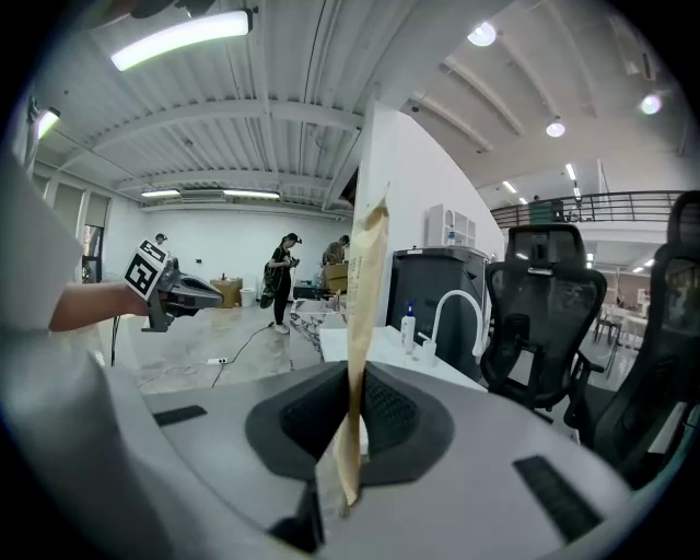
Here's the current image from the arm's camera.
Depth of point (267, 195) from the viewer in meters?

It's 3.02m away.

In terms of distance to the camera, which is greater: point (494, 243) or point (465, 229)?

Point (494, 243) is the more distant one.

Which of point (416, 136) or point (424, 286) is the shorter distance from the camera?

Point (424, 286) is closer.

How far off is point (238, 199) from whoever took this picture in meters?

Somewhere near 3.72m.

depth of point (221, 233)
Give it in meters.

Around 3.72m.

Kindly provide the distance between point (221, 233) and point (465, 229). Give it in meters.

About 5.56m apart.

